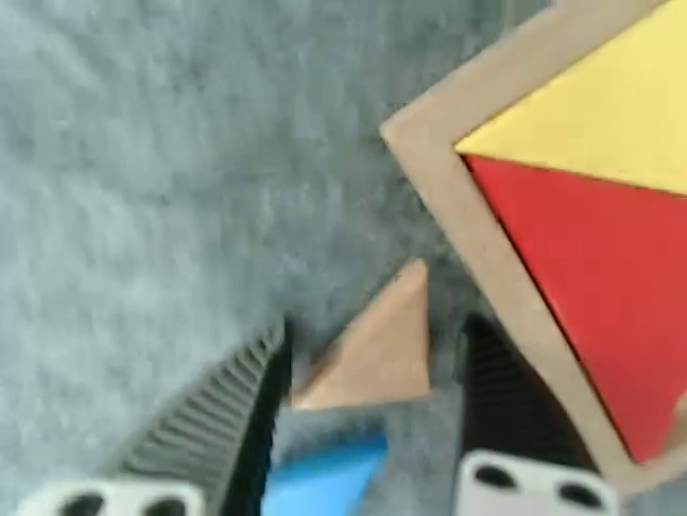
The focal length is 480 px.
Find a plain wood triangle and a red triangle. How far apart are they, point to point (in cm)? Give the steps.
Plain wood triangle: at (378, 362), depth: about 11.5 cm
Red triangle: at (602, 246), depth: about 10.2 cm
Offset in the image plane: about 5.4 cm
Depth offset = 11.5 - 10.2 = 1.3 cm
Straight-line distance = sqrt(offset in the image plane^2 + depth offset^2) = sqrt(5.4^2 + 1.3^2) = 5.6 cm
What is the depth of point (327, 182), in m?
0.105
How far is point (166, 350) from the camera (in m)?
0.119
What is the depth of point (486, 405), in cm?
9.1
